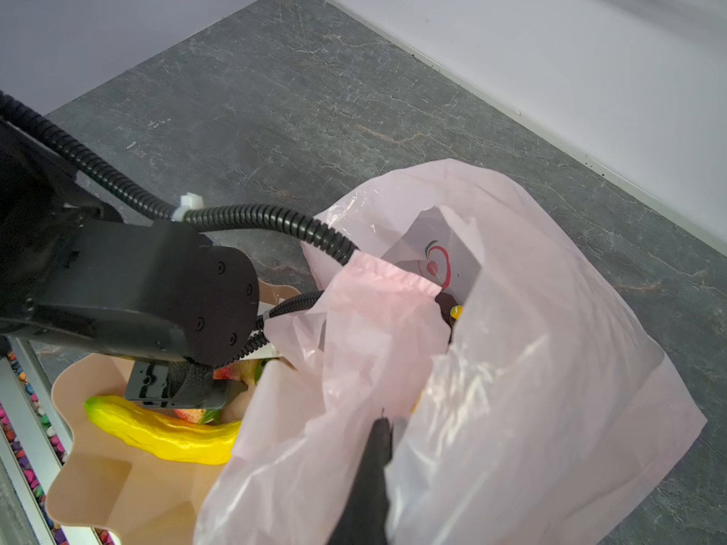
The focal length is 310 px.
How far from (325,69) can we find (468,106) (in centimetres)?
27.1

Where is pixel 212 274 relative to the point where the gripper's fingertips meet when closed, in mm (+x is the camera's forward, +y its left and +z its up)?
(54, 78, 48)

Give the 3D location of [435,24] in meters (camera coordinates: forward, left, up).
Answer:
(0.517, -0.128, 0.403)

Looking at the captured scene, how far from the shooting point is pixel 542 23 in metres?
0.397

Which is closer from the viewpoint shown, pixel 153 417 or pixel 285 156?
pixel 153 417

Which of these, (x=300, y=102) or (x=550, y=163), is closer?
(x=550, y=163)

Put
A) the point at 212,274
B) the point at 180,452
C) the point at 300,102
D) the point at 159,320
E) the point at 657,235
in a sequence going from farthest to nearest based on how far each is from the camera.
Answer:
1. the point at 300,102
2. the point at 657,235
3. the point at 180,452
4. the point at 212,274
5. the point at 159,320

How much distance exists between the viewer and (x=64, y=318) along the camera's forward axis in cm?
12.7

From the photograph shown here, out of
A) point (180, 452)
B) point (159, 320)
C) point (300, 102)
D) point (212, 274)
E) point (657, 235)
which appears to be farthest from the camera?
point (300, 102)

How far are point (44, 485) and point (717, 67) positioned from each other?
821 mm

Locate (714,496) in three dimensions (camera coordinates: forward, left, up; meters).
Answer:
(0.292, -0.360, -0.214)

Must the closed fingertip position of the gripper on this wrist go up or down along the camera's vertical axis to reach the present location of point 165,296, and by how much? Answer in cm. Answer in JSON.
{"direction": "up", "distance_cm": 4.0}

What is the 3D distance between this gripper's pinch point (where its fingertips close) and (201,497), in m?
0.312

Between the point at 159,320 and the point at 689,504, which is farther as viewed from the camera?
the point at 689,504

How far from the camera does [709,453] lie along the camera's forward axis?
30.5 cm

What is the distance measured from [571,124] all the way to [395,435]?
0.539 metres

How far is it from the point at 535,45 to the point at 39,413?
30.05 inches

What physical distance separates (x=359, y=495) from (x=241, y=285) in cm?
12.7

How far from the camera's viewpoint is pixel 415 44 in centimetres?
56.7

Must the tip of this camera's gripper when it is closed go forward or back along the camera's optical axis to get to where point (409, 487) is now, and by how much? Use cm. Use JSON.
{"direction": "back", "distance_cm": 3.0}

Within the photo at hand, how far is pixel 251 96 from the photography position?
54.9cm

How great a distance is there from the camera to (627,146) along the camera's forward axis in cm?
40.4

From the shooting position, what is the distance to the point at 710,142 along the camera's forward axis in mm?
336

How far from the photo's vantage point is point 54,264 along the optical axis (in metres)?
0.134

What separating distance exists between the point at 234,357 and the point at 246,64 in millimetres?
598

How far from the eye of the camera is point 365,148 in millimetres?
489

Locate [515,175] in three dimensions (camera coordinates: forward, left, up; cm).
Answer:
(45.1, -23.3, 13.9)
